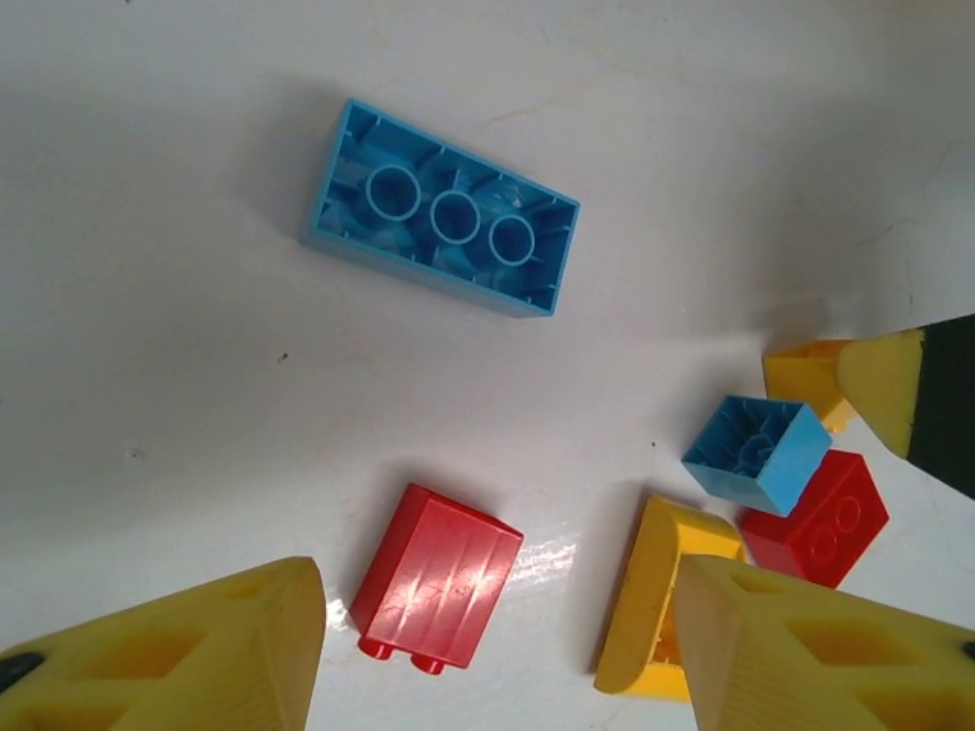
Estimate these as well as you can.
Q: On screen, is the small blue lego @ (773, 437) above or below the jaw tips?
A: above
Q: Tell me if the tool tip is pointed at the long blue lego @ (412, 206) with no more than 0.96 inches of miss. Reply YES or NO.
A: NO
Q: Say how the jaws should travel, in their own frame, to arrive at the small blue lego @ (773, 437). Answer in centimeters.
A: right by 9.3 centimeters, down by 3.6 centimeters and forward by 10.1 centimeters
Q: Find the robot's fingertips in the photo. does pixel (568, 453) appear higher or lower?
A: higher
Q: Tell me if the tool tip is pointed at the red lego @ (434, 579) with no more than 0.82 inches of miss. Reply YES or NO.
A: NO
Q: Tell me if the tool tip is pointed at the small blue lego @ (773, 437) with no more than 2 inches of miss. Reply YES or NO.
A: NO
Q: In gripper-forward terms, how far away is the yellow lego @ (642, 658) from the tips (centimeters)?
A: 5.2 centimeters
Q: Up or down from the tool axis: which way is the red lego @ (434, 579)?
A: down
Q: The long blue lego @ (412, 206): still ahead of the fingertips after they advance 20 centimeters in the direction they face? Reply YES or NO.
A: NO
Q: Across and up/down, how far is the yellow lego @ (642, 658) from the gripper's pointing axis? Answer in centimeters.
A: right by 4.4 centimeters and down by 8.3 centimeters
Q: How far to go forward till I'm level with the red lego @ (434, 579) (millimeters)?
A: 44 millimeters
